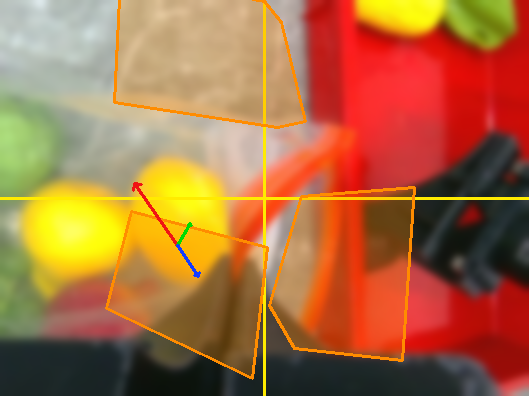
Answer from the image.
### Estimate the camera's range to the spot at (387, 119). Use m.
Looking through the camera, the spot at (387, 119) is about 0.45 m away.

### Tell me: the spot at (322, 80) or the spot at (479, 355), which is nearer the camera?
Of the two, the spot at (322, 80) and the spot at (479, 355), the one nearest the camera is the spot at (322, 80).

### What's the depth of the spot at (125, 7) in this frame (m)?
Looking through the camera, the spot at (125, 7) is about 0.34 m away.

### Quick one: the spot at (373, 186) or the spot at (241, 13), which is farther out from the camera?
When the spot at (241, 13) and the spot at (373, 186) are compared by camera distance, the farther is the spot at (373, 186).

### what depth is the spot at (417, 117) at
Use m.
The distance between the camera and the spot at (417, 117) comes out to 0.47 m.

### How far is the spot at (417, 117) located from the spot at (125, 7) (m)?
The 3D distance between the spot at (417, 117) and the spot at (125, 7) comes to 0.31 m.

